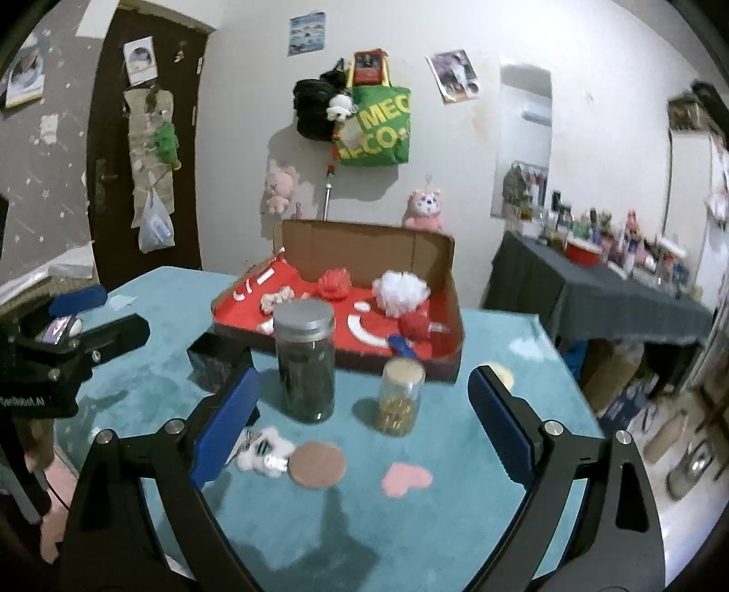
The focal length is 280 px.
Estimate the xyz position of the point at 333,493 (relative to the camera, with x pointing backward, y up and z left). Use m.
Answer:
(-0.201, -0.180, 0.026)

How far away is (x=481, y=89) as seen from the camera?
1.02 m

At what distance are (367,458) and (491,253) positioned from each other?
133.2 centimetres

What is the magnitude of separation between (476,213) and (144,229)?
1.68 m

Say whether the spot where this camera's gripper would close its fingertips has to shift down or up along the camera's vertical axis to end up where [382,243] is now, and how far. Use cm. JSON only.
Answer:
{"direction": "up", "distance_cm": 12.8}

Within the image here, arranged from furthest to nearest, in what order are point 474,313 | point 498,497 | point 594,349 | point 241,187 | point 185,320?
point 241,187
point 594,349
point 474,313
point 185,320
point 498,497

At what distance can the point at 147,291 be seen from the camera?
1.712 ft

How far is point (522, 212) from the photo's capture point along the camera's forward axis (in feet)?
3.86

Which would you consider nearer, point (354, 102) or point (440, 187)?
point (354, 102)

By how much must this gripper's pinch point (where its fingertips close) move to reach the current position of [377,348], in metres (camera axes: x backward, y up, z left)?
(-0.279, -0.048, -0.022)

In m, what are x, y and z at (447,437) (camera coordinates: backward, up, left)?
(-0.263, -0.159, -0.092)

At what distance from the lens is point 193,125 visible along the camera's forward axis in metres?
1.30

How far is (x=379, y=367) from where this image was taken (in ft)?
1.14

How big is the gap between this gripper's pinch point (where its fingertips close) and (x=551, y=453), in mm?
91

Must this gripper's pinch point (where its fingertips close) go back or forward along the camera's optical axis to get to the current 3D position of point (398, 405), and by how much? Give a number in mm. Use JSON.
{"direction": "forward", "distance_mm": 120}

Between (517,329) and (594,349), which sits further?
(594,349)

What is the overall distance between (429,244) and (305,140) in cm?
110.6

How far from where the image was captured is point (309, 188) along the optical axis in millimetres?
1392

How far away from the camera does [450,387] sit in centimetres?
33.9

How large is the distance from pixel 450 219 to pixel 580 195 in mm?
766

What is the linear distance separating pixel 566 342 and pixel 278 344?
95.5 centimetres

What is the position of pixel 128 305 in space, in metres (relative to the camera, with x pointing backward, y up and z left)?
(-0.452, -0.033, 0.507)

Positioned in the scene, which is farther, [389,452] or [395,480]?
[389,452]

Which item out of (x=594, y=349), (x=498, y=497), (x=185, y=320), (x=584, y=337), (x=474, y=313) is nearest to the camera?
(x=498, y=497)

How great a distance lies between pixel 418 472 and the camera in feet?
0.74

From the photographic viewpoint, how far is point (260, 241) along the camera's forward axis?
156.7 centimetres

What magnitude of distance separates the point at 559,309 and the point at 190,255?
1958mm
